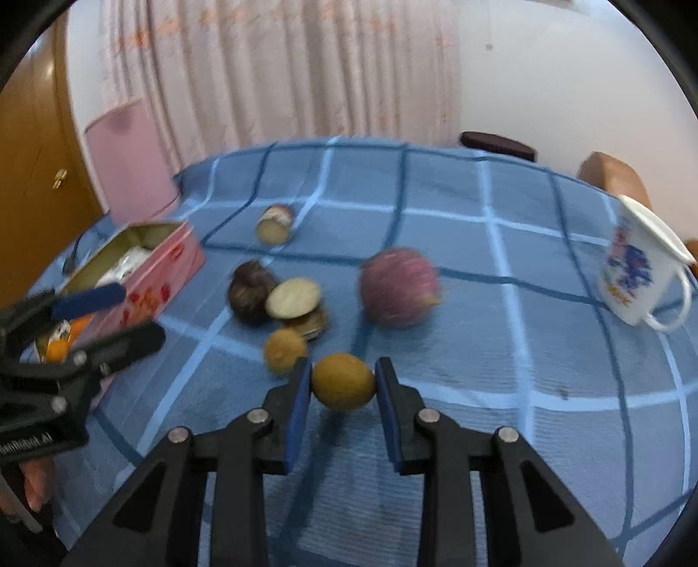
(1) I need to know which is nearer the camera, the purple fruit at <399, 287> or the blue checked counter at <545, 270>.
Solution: the purple fruit
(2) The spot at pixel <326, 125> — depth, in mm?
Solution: 1187 millimetres
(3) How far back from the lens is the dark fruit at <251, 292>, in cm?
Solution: 16.8 centimetres
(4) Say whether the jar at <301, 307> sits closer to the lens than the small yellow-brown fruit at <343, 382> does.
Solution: no
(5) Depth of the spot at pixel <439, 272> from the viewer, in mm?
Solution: 203 millimetres
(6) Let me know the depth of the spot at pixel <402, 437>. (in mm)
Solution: 70 millimetres
